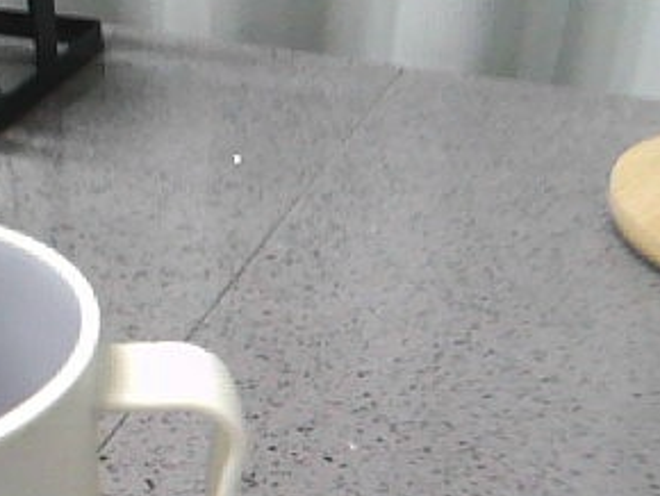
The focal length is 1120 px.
Say the depth of point [654, 58]. Measure in cm. Digits only. Answer: 57.9
Work out how far point [105, 212] is from the camera's viewpoint. Measure in cm. Digits only. Answer: 41.8
Work out which of point [558, 403] and point [517, 226] is closer to the camera. Answer: point [558, 403]
How far away from the viewer does point [333, 137] sit? Measure in cm. Digits only. Answer: 49.4
Straight-line distance, point [654, 58] to point [105, 212]? Measure in cm. Digits only. Answer: 29.9
How far does point [287, 426] lie from the point of view of this shot? Measure in cm. Digits only. Answer: 31.3
distance from camera to point [390, 358]? Measure in cm. Digits only. Answer: 34.7
